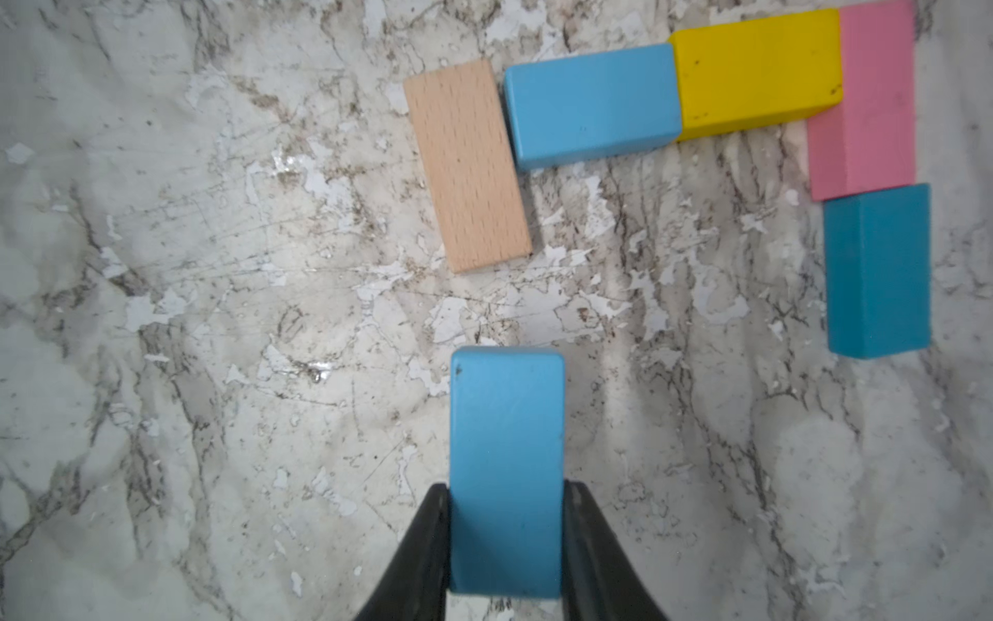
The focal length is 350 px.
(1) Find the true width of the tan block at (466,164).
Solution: 29 millimetres
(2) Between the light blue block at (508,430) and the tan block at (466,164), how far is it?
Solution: 78 millimetres
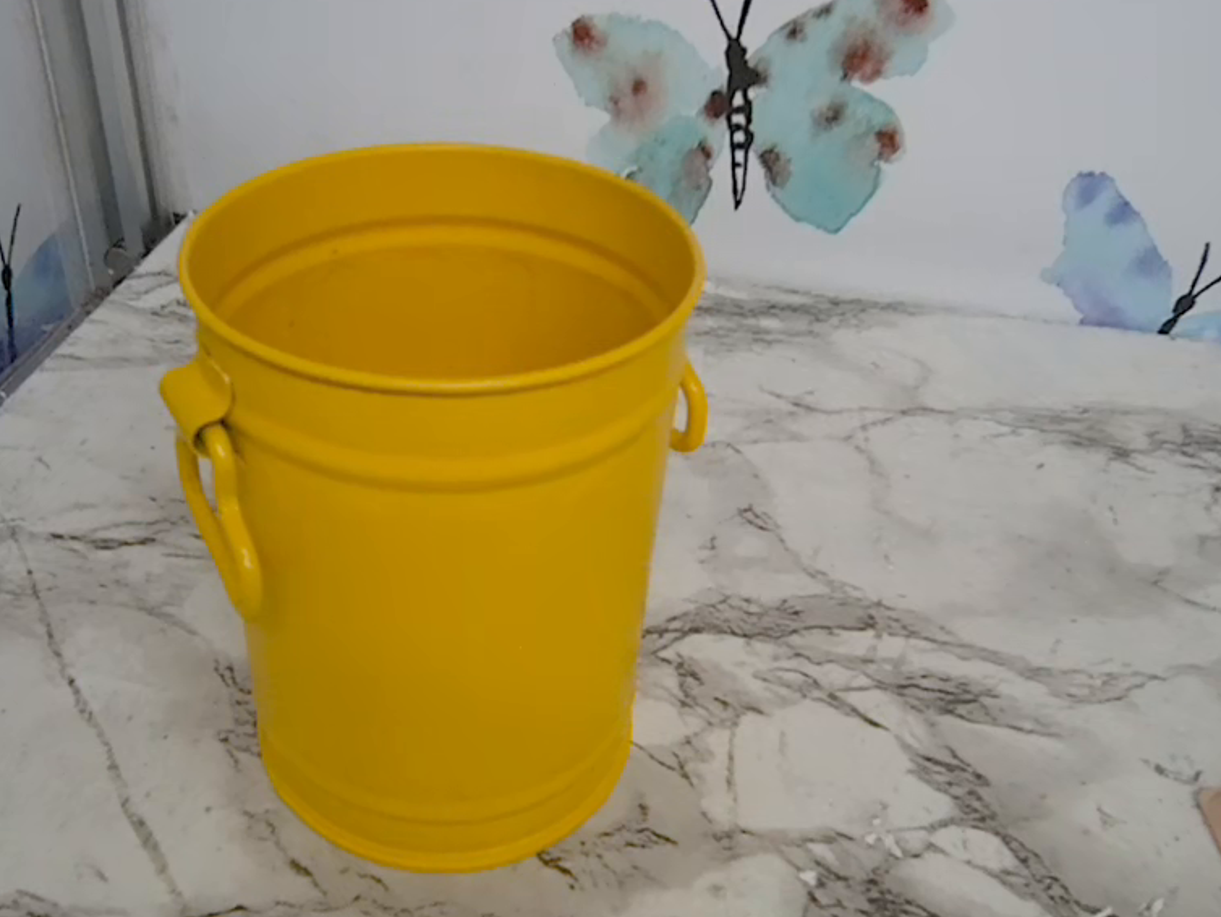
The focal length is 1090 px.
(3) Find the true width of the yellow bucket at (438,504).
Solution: 86 millimetres
